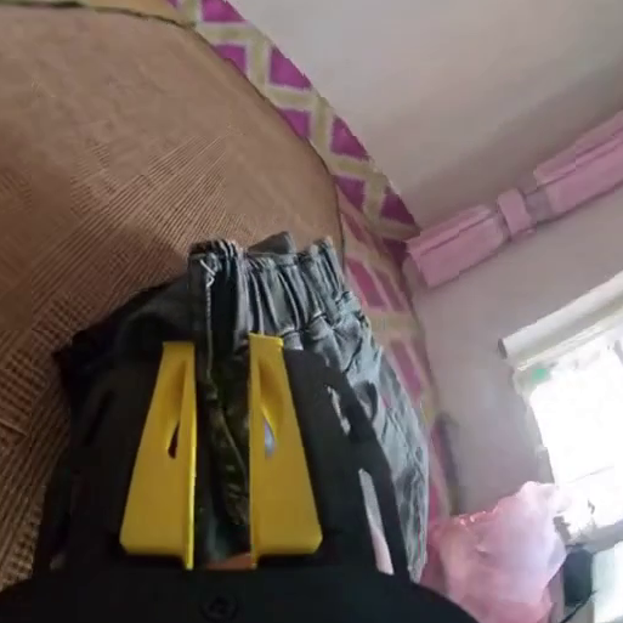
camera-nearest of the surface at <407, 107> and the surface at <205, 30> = The surface at <205, 30>.
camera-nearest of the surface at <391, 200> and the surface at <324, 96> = The surface at <324, 96>.
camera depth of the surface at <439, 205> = 1.89 m.
